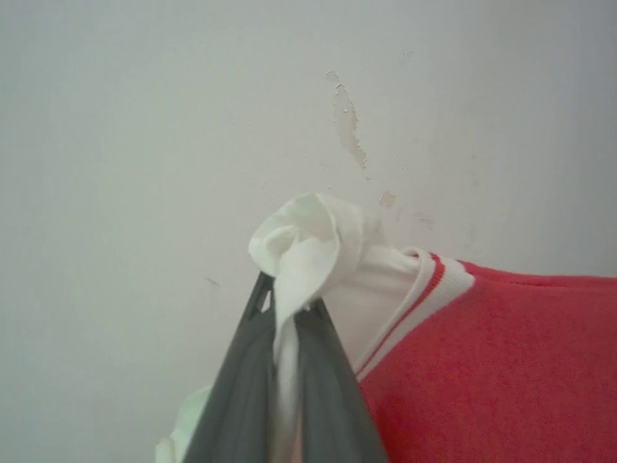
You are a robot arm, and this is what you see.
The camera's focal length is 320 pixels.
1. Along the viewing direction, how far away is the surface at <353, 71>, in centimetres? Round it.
It's about 33 centimetres away.
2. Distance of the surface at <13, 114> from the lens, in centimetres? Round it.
Looks like 29 centimetres.
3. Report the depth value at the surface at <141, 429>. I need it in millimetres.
The depth is 327 millimetres.
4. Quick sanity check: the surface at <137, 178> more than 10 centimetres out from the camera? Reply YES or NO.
YES
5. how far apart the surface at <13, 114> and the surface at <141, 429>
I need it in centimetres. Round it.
approx 35 centimetres
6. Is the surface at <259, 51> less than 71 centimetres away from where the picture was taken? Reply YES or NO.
YES
